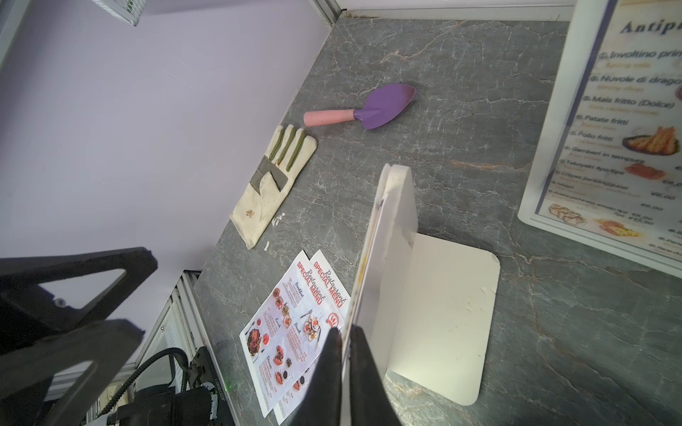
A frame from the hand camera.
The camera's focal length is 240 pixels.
the purple trowel from gripper fingertips - 367 millimetres
the Dim Sum menu at (612, 192) from gripper fingertips - 213 millimetres
the pink handle from gripper fingertips - 394 millimetres
